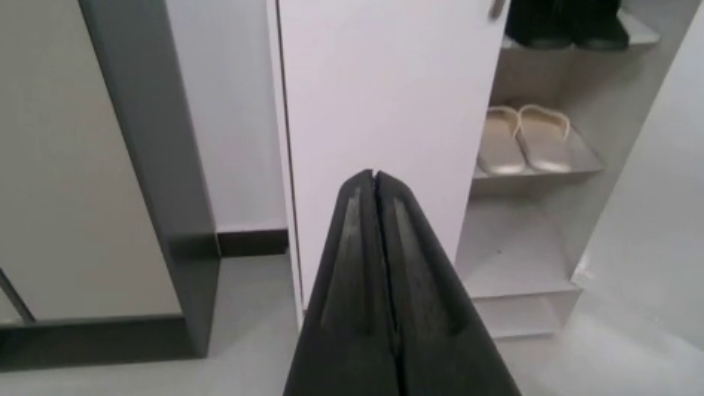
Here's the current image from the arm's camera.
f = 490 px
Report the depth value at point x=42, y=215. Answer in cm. 59.3 centimetres from the camera.
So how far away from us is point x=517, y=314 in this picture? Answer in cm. It's roughly 88.0 centimetres from the lens.
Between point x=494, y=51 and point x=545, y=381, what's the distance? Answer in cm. They're about 58.1 centimetres apart.
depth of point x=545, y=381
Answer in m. It's about 0.821 metres away.
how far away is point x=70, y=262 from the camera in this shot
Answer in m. I'd say 0.646 metres.
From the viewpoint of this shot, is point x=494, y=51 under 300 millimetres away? no
